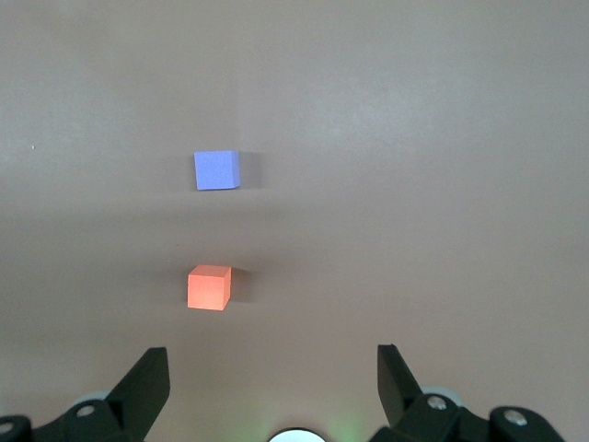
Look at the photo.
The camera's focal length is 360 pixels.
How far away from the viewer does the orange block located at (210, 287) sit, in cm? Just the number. 60.5
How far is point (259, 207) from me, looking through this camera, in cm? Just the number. 63.5
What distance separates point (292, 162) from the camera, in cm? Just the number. 61.7
